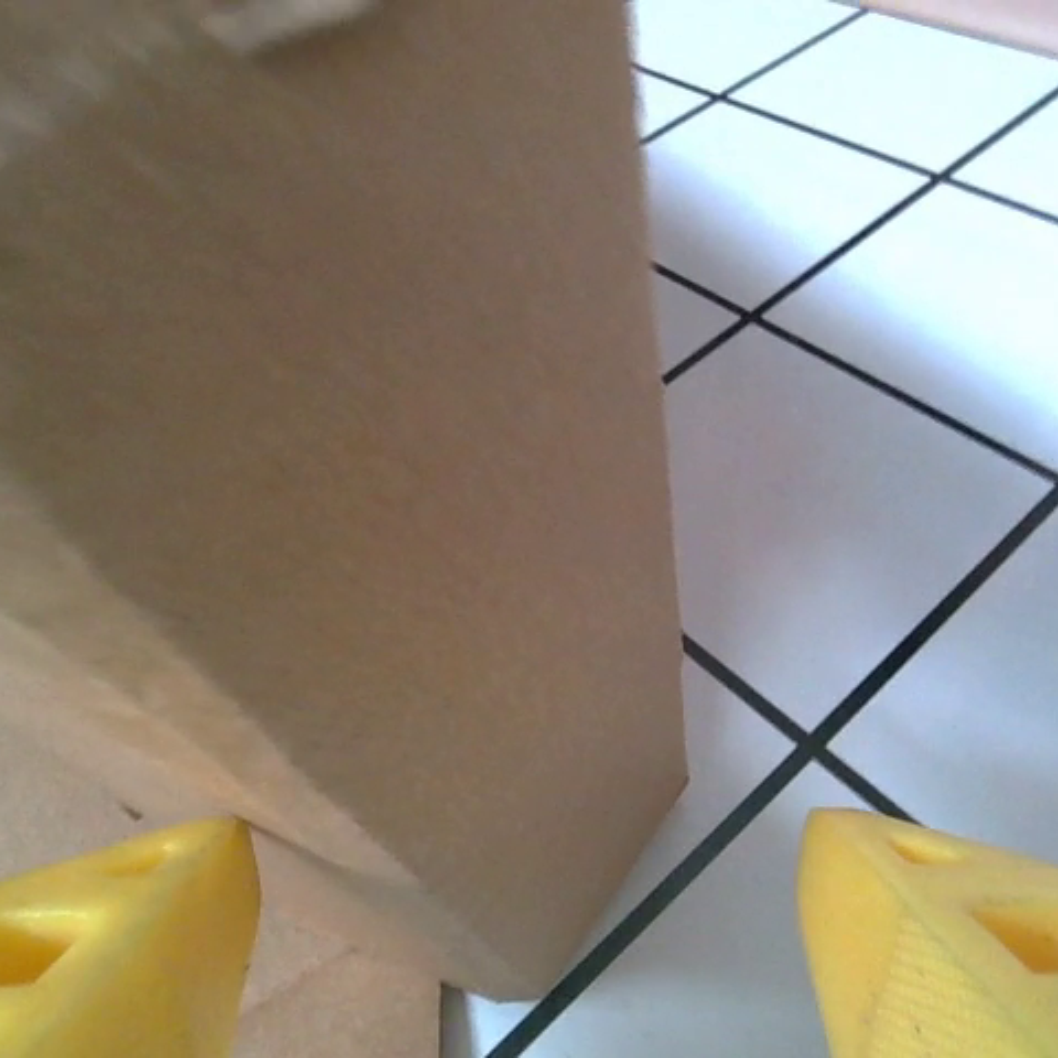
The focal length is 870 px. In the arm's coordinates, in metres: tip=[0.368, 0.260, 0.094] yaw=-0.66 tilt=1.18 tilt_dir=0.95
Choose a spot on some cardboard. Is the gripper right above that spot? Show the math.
Cardboard: pixel (234, 417)
Spot straight below the gripper: (570, 1031)
Offset right in the picture: about -0.011 m
Offset up in the picture: about 0.004 m
Picture right, in the arm's axes = (cos(yaw), sin(yaw)) = (cos(-0.66), sin(-0.66)) = (0.790, -0.613)
Picture up, in the arm's axes = (-sin(yaw), cos(yaw)) = (0.613, 0.790)
Move = offset right * picture right + offset up * picture up = -0.011 * (0.790, -0.613) + 0.004 * (0.613, 0.790) = (-0.006, 0.010) m
New position = tip + move = (0.368, 0.260) + (-0.006, 0.010) = (0.362, 0.270) m
Length of the move = sqrt((-0.006)^2 + 0.010^2) = 0.012 m
Lined up (within 0.02 m)? 0.012 < 0.02, so yes
